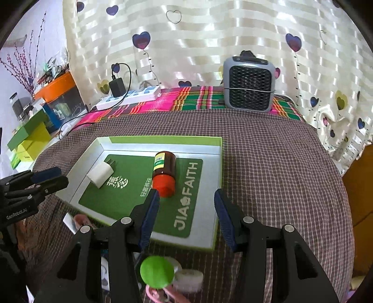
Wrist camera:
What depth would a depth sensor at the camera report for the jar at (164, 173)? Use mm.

168

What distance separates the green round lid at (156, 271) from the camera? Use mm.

95

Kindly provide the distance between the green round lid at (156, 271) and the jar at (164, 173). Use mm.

111

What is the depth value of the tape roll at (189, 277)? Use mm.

91

